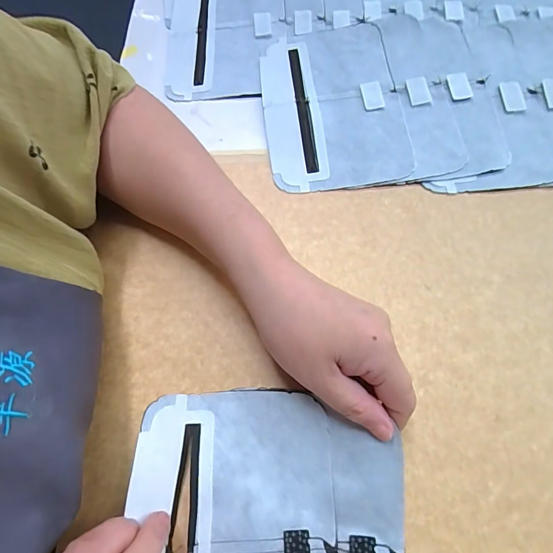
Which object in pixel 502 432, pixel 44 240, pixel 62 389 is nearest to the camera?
pixel 62 389

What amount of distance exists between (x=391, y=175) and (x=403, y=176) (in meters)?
0.011

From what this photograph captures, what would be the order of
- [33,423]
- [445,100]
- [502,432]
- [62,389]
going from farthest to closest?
[445,100], [502,432], [62,389], [33,423]

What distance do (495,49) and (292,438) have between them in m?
0.436

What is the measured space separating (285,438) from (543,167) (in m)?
0.322

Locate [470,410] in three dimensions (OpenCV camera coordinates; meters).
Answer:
(0.136, 0.094, 0.256)

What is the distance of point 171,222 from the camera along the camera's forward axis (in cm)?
27.5

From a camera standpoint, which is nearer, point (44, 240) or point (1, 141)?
point (1, 141)

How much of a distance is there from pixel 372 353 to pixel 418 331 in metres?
0.089

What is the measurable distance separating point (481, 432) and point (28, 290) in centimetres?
29.6

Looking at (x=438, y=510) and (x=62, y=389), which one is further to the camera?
(x=438, y=510)

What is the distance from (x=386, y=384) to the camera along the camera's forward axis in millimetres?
211

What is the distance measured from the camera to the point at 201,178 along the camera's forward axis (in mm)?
255

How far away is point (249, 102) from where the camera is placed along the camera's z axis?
38.5 cm

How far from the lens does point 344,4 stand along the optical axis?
0.425m

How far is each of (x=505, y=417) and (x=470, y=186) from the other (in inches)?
7.54

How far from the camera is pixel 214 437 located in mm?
250

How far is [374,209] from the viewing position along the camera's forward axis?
31.8 centimetres

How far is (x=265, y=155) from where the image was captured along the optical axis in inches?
13.74

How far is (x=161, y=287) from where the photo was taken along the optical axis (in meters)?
0.301

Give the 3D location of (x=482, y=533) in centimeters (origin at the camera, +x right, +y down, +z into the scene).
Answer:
(13.0, 16.2, 22.9)

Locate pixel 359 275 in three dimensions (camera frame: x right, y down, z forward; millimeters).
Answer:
(67, -1, 297)

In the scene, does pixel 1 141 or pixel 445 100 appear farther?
pixel 445 100
